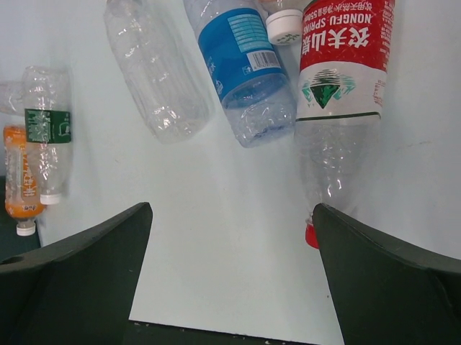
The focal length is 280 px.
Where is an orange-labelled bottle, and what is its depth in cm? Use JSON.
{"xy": [23, 205], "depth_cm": 52.2}
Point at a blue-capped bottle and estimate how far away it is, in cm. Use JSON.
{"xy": [252, 85], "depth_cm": 22.9}
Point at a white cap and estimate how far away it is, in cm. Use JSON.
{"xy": [45, 199], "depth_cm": 47.7}
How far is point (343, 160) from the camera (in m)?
0.200
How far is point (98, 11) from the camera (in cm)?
41.4
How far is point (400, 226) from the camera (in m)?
0.231
